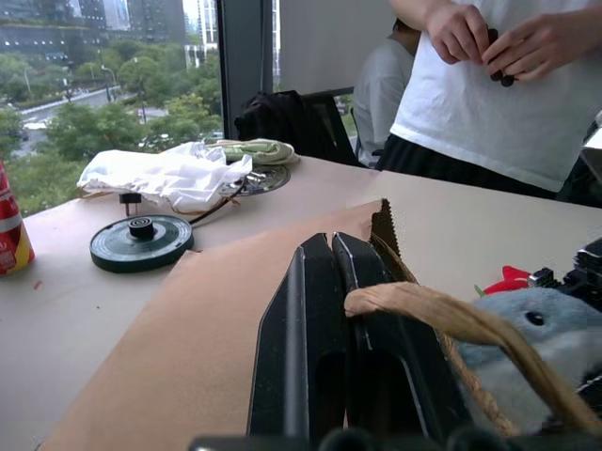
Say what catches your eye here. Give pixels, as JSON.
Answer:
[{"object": "handle", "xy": [441, 315]}]

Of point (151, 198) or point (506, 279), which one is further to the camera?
point (151, 198)

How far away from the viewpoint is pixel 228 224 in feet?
1.65

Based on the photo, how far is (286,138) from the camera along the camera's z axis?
97.2 cm

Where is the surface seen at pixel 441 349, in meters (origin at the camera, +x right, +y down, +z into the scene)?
(0.023, 0.019, 0.058)

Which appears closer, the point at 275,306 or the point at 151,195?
the point at 275,306

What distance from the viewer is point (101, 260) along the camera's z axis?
1.277ft

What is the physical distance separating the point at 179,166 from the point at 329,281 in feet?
1.73

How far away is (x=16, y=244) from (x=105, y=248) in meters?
0.09

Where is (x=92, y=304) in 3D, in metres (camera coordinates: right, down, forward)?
(-0.197, 0.072, 0.350)

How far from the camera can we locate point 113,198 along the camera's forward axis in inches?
21.71

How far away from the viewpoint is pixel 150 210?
511mm

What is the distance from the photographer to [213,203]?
51.9 cm

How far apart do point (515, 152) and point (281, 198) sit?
45.0cm

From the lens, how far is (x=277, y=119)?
0.96 m

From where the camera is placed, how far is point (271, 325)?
0.208ft

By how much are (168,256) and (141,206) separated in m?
0.15

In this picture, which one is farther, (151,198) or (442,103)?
(442,103)
